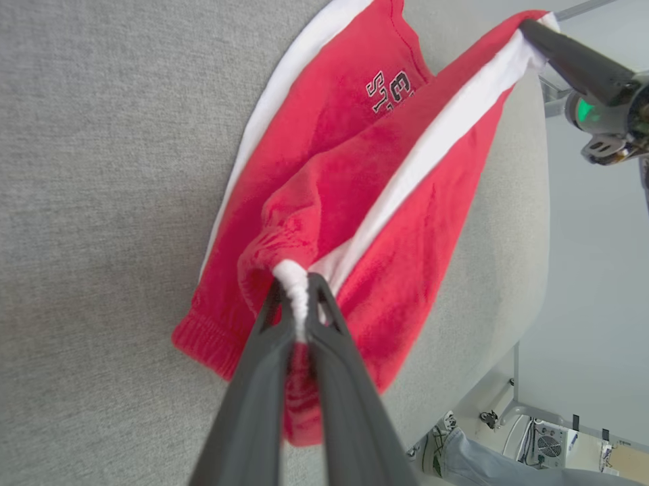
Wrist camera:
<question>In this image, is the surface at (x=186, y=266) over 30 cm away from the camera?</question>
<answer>no</answer>
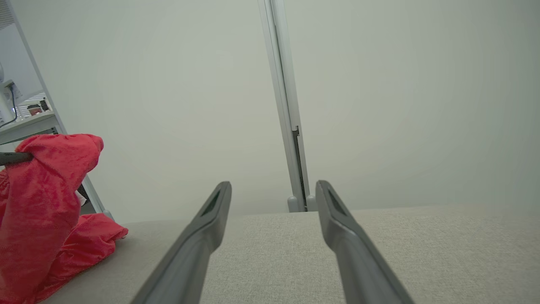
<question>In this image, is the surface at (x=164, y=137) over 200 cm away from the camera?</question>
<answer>no</answer>
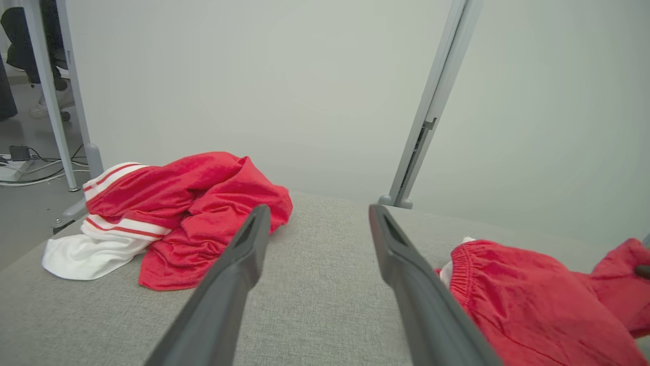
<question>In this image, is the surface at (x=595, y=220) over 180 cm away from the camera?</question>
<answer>no</answer>
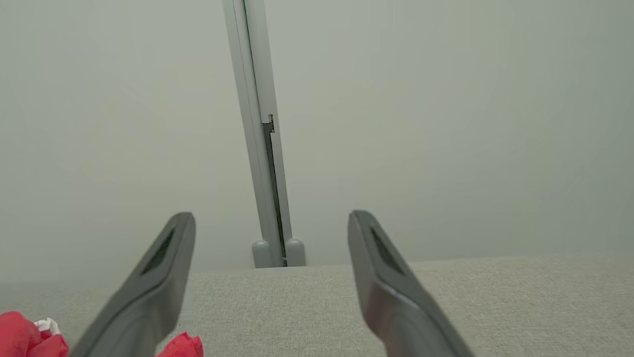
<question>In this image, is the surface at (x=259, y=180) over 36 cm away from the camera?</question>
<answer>yes</answer>
